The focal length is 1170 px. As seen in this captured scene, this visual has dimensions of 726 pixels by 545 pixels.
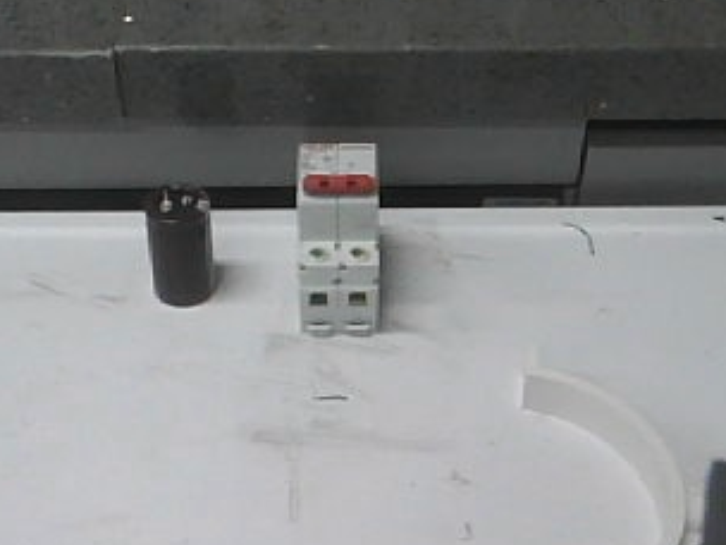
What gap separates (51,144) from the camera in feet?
1.932

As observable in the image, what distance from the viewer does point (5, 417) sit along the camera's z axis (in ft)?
1.624

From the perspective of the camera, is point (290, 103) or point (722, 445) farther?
point (290, 103)

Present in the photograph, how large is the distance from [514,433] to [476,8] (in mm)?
209

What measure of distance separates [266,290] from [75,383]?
101 mm

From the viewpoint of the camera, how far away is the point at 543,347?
53.2 centimetres

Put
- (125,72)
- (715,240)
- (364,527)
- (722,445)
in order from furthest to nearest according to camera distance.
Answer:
(715,240) → (125,72) → (722,445) → (364,527)

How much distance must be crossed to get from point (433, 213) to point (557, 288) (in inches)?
3.14

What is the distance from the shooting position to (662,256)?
0.580 m

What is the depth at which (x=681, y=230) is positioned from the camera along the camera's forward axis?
59.6 centimetres

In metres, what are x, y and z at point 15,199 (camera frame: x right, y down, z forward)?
(-0.182, -0.038, 0.611)

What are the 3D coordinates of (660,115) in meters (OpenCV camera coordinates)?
(0.140, -0.074, 0.563)

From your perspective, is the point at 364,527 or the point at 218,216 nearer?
the point at 364,527

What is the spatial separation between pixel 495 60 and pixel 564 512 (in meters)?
0.207

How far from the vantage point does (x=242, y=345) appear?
20.88 inches

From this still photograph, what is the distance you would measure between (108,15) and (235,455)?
0.743 ft

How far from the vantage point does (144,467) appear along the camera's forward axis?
0.475 meters

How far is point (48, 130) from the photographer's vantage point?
1.894 feet

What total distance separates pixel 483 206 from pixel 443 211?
0.024 meters

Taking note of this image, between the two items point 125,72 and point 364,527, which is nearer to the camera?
point 364,527

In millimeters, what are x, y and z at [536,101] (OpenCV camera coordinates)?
(81, -81, 558)

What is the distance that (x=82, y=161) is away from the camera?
596mm

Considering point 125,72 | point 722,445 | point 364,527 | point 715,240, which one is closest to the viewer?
point 364,527
